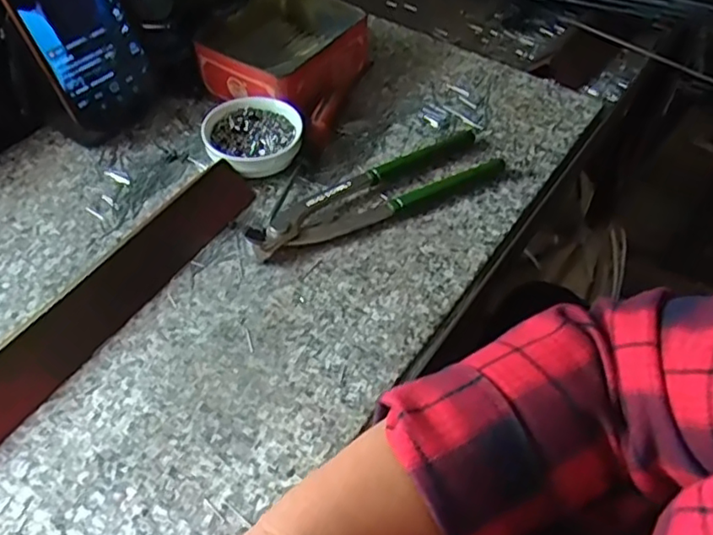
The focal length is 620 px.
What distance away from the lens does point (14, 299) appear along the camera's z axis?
38.6cm

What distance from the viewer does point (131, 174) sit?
461 mm

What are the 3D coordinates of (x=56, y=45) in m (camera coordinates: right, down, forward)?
(-0.211, -0.156, 0.437)

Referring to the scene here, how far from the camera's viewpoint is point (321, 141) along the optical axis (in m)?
0.469

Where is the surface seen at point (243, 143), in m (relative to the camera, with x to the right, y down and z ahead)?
(-0.085, -0.093, 0.467)

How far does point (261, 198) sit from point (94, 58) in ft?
0.537

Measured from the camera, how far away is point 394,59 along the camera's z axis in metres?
0.572

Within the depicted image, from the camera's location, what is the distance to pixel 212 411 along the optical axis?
13.34 inches

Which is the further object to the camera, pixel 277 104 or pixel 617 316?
pixel 277 104

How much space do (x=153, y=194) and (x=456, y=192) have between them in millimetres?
220

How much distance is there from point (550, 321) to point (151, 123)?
1.180 ft

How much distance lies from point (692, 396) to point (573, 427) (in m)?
0.051

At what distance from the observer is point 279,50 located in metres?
0.577

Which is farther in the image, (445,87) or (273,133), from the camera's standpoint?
(445,87)

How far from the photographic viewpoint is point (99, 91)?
46.6cm

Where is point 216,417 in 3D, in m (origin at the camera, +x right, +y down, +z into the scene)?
(-0.076, 0.082, 0.337)

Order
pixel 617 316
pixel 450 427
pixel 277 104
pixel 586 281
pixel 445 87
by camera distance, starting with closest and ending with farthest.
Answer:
pixel 450 427 < pixel 617 316 < pixel 277 104 < pixel 445 87 < pixel 586 281

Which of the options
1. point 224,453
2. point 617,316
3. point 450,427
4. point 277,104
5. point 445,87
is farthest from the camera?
point 445,87

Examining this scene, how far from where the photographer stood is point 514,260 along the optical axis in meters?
0.862

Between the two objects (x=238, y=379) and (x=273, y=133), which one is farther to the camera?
(x=273, y=133)

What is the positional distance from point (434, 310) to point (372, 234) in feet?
0.244

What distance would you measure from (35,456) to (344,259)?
0.210m

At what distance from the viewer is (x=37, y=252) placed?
0.412 metres
